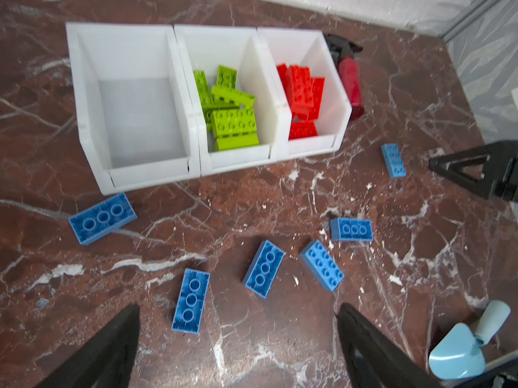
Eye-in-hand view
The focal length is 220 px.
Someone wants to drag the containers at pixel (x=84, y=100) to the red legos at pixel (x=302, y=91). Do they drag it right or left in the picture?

right

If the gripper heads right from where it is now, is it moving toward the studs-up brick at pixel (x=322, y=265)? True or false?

true

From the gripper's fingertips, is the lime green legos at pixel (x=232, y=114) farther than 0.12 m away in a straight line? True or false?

true

